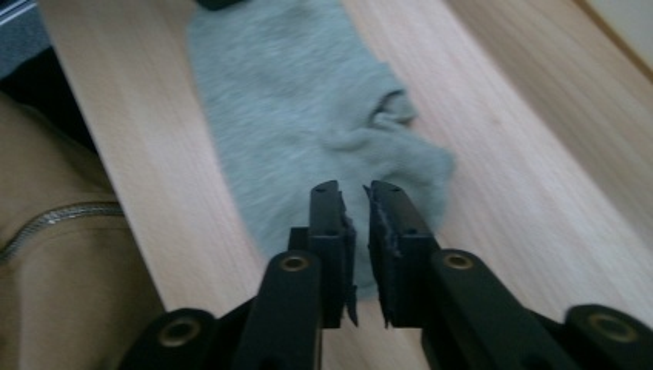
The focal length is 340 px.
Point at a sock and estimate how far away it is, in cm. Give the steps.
Location: (308, 116)
Edges: (229, 190), (394, 73)
Apparent span = √((394 − 229)² + (190 − 73)²) = 202 px
True span ≈ 8.9 cm
Depth = focal length × true span / apparent span = 340 × 8.9 / 202 = 15.0 cm
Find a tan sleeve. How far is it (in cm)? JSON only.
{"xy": [60, 270], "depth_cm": 15.9}
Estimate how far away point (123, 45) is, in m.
0.17
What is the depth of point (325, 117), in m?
0.15
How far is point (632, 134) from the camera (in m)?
0.13
